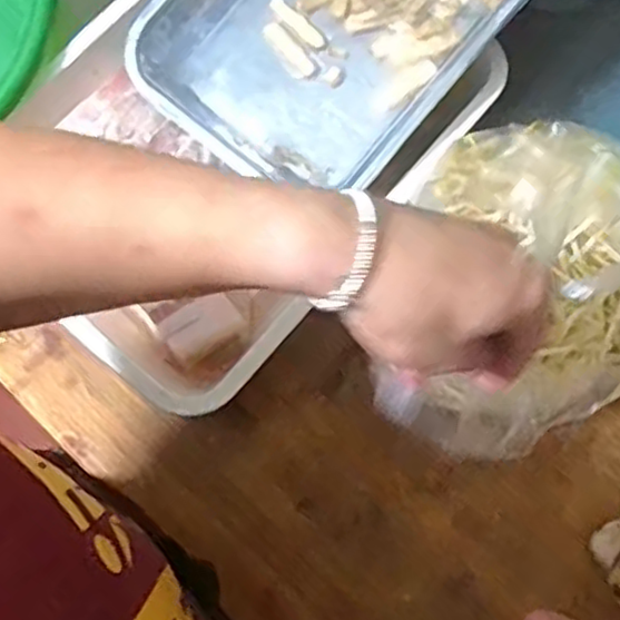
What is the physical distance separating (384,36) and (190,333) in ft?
0.75

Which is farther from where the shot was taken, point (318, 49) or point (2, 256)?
point (318, 49)

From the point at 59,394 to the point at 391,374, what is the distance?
259mm

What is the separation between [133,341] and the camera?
19.03 inches

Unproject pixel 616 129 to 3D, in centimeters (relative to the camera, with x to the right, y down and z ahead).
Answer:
(22.2, -13.1, 53.8)

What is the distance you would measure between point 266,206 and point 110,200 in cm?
5.4

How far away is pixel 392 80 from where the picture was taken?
1.617 ft

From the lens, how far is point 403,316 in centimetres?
29.4

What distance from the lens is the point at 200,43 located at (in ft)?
1.64

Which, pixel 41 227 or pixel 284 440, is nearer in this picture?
pixel 41 227

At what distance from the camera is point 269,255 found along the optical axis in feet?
0.91

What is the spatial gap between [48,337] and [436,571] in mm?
290

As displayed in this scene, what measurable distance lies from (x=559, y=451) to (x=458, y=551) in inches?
3.45

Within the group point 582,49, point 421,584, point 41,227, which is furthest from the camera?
point 582,49

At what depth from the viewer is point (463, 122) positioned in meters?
0.48

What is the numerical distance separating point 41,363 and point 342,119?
0.25 m

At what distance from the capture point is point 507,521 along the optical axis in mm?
473

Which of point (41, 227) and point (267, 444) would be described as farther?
point (267, 444)

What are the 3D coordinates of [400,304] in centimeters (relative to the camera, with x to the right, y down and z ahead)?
(3.4, -0.2, 29.1)

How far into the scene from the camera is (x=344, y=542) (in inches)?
18.67

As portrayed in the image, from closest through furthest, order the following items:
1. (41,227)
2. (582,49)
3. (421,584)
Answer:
1. (41,227)
2. (421,584)
3. (582,49)

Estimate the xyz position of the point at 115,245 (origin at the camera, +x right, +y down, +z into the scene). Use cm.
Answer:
(-6.8, -2.3, 27.4)

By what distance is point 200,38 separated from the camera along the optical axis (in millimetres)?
501
